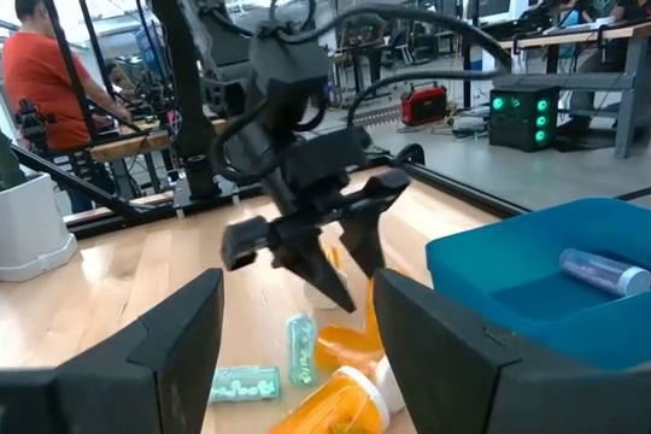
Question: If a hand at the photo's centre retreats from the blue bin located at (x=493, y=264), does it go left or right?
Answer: left

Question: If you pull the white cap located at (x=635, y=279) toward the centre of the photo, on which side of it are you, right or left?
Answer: left

